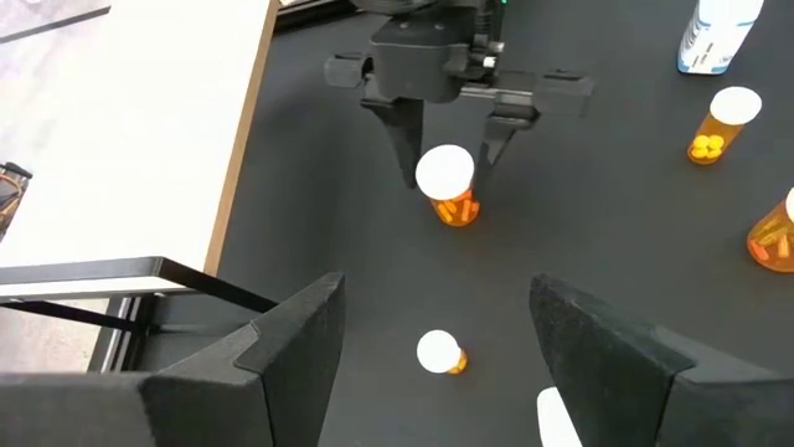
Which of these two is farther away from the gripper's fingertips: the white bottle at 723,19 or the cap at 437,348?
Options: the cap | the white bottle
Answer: the white bottle
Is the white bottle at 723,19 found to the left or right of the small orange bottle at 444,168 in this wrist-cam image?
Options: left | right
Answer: right
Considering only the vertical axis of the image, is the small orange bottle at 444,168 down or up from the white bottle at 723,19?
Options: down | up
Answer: down
